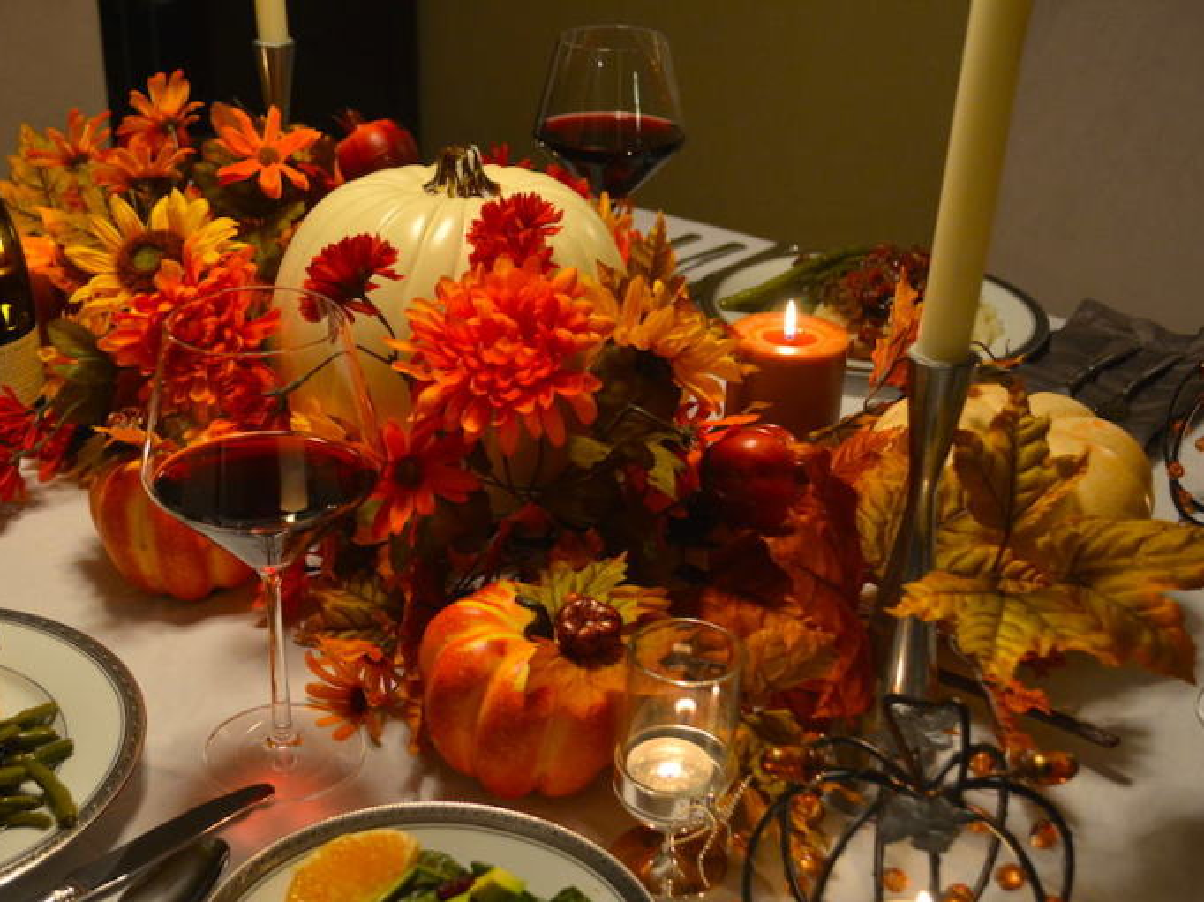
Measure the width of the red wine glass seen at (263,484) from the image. approx. 103 mm
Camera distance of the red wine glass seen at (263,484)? approx. 966 mm
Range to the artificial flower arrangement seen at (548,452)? approx. 1078 mm
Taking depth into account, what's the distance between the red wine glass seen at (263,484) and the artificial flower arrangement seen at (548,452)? approx. 176 mm
